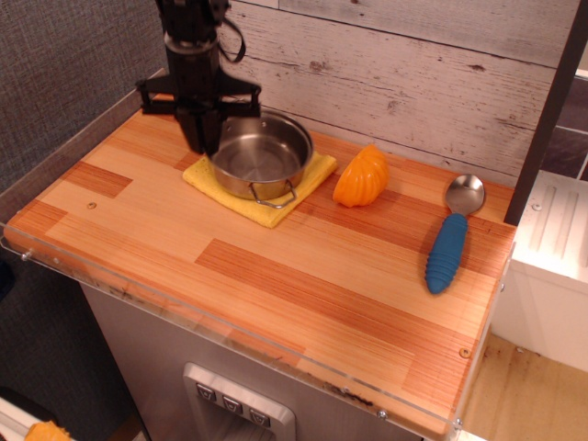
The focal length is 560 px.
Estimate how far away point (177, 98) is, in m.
0.464
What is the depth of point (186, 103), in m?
0.465
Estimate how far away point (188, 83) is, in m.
0.445
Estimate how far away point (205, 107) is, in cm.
47.1
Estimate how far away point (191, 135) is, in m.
0.482
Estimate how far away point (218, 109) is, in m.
0.462
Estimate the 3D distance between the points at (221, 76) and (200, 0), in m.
0.082
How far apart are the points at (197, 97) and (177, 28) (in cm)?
6.0
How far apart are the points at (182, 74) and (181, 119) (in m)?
0.043
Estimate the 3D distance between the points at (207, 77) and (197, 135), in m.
0.067
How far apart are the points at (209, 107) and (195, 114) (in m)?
0.016
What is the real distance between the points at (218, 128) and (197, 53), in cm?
7.5
